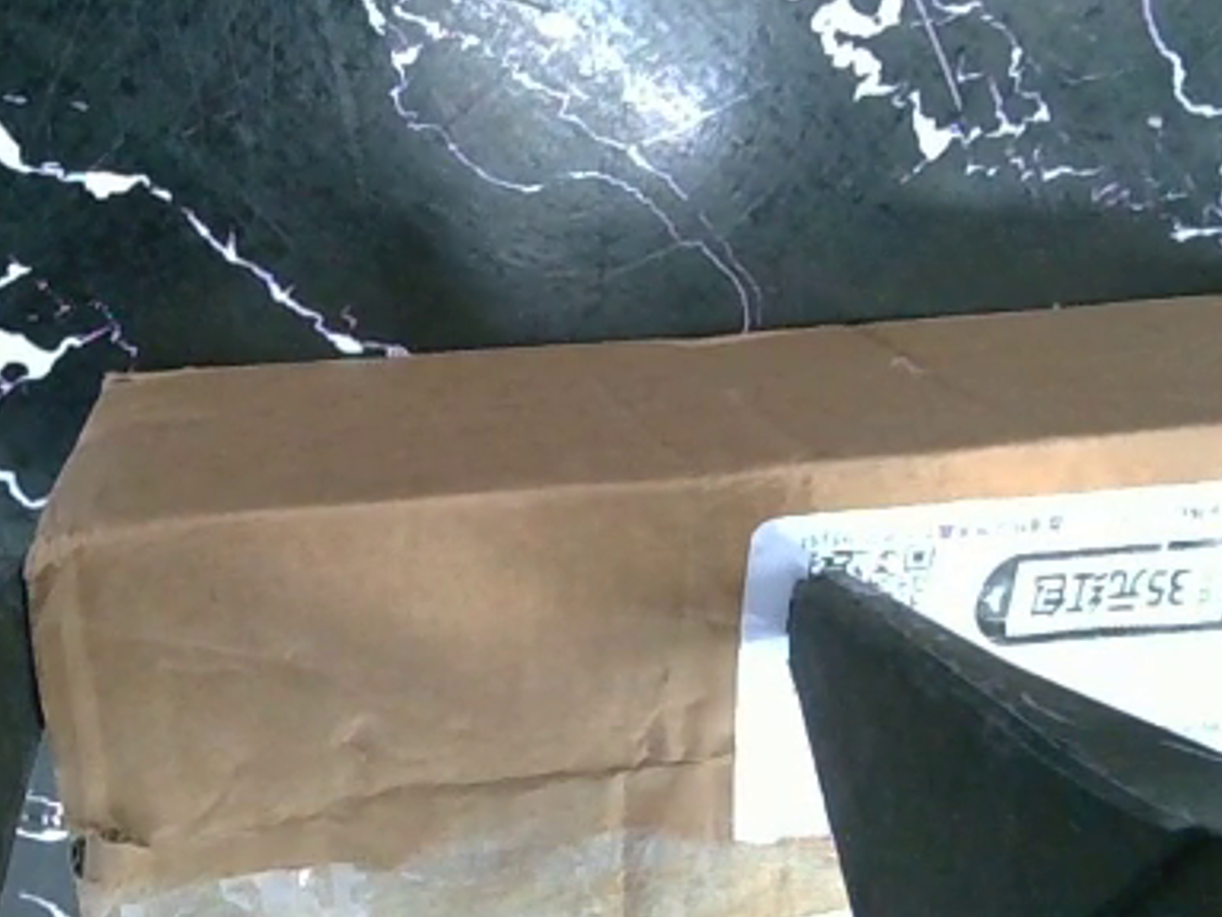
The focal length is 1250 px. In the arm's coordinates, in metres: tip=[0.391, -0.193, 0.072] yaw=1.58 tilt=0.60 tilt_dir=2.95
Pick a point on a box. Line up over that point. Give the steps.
Box: pixel (380, 501)
Where the gripper would land: (431, 592)
Error right in the picture ≈ -0.007 m
Error up in the picture ≈ 0.014 m
Picture right, in the arm's axes = (cos(yaw), sin(yaw)) = (cos(1.58), sin(1.58)) = (-0.009, 1.000)
Picture up, in the arm's axes = (-sin(yaw), cos(yaw)) = (-1.000, -0.009)
Move = error right × picture right + error up × picture up = -0.007 × (-0.009, 1.000) + 0.014 × (-1.000, -0.009) = (-0.014, -0.007) m
Target = tip + move = (0.391, -0.193) + (-0.014, -0.007) = (0.377, -0.200) m
Distance to move = √((-0.014)² + (-0.007)²) = 0.016 m
Lined up before moving (within 0.02 m)? 0.016 < 0.02, so yes
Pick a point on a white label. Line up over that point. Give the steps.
White label: pixel (1051, 606)
Where the gripper would land: (431, 592)
Error right in the picture ≈ 0.075 m
Error up in the picture ≈ -0.002 m
Picture right, in the arm's axes = (cos(yaw), sin(yaw)) = (cos(1.58), sin(1.58)) = (-0.009, 1.000)
Picture up, in the arm's axes = (-sin(yaw), cos(yaw)) = (-1.000, -0.009)
Move = error right × picture right + error up × picture up = 0.075 × (-0.009, 1.000) + (-0.002) × (-1.000, -0.009) = (0.001, 0.075) m
Target = tip + move = (0.391, -0.193) + (0.001, 0.075) = (0.392, -0.118) m
Distance to move = √(0.001² + 0.075²) = 0.075 m
Lined up before moving (within 0.02 m)? 0.075 ≥ 0.02, so no
